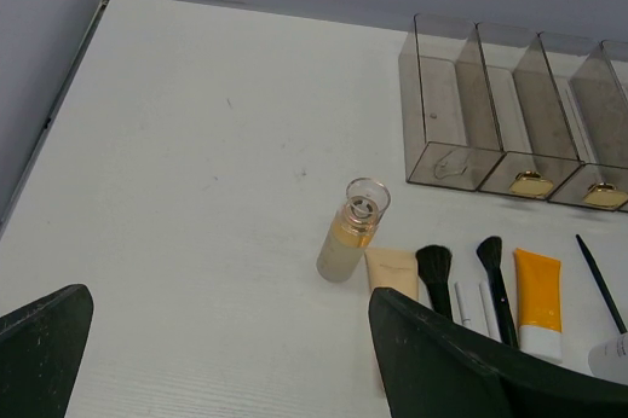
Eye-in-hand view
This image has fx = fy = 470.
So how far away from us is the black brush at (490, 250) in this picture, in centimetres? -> 46 cm
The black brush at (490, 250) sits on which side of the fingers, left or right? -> right
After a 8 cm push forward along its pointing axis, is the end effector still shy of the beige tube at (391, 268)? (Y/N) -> Y
